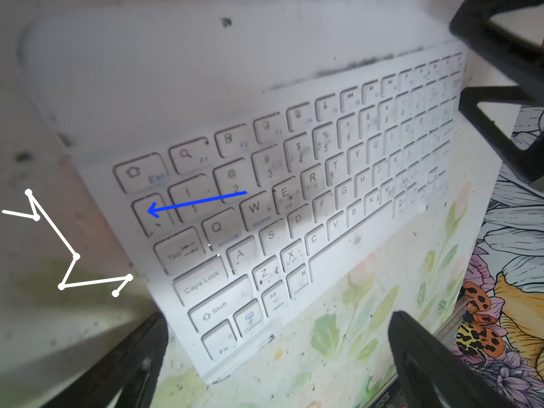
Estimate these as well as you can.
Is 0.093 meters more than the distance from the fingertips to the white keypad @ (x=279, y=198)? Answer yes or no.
yes

